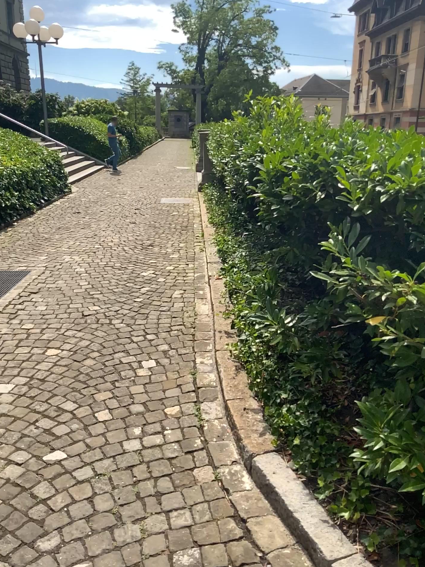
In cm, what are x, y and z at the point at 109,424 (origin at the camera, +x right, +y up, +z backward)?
(-54, -74, -252)

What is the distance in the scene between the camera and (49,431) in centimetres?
245

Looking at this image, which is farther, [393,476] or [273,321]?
[273,321]

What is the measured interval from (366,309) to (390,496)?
707 millimetres

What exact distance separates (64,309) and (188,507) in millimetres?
2453

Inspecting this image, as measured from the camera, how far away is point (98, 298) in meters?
4.23

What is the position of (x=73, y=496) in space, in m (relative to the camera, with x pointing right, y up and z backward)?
(-0.59, -0.90, -2.03)

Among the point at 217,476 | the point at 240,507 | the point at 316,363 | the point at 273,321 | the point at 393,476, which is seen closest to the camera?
the point at 393,476

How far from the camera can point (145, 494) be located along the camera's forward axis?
2037 millimetres

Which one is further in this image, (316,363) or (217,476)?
(316,363)

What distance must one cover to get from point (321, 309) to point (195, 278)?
2.48 m

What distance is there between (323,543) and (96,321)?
2551 mm

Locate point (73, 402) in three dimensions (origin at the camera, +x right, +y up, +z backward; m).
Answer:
(-0.79, -0.67, -2.72)

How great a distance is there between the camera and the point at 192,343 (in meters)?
3.44

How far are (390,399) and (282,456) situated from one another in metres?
0.72

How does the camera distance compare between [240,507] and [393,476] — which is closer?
[393,476]

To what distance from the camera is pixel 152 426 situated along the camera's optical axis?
2.50 meters

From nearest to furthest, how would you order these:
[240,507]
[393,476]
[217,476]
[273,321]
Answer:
[393,476], [240,507], [217,476], [273,321]

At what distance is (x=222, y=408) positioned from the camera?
8.57 feet

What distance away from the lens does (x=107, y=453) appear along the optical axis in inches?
90.3

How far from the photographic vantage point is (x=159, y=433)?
8.01 feet

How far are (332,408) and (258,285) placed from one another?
2.54ft

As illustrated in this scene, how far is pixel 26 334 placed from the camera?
11.8 ft
